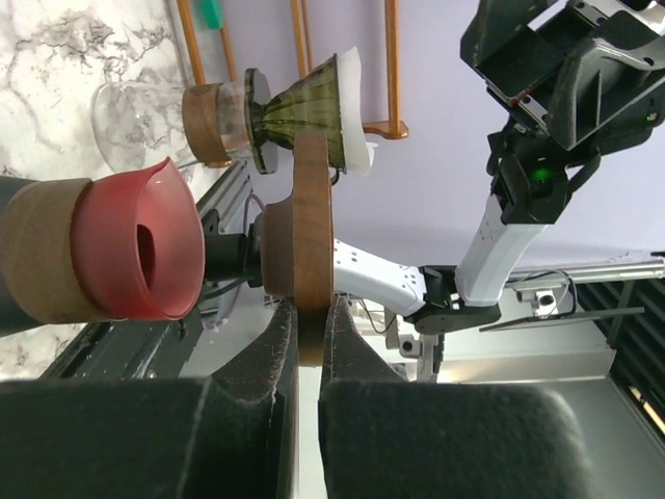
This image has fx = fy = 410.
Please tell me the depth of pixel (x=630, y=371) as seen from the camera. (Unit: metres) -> roughly 2.873 m
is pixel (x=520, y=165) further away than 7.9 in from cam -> yes
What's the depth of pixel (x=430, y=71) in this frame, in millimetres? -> roughly 683 mm
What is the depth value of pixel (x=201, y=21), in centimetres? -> roughly 58.2 cm
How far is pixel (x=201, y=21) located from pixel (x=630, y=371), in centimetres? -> roughly 344.8 cm
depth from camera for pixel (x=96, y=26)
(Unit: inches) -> roughly 14.1 in
